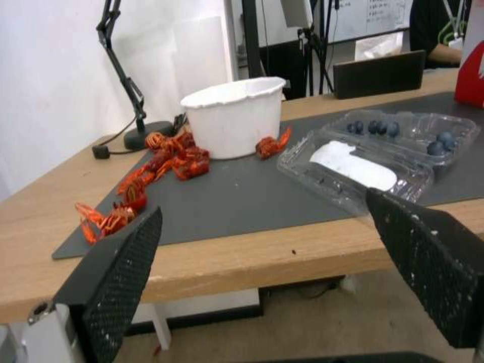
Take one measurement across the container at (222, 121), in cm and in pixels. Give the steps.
Physical size ≈ 18.0 cm
Edges: (191, 128), (280, 110)
Size in the image = √((280 - 191)² + (128 - 110)²) = 91 px
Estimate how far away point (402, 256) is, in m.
0.094
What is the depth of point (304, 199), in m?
0.332
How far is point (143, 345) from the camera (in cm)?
117.9
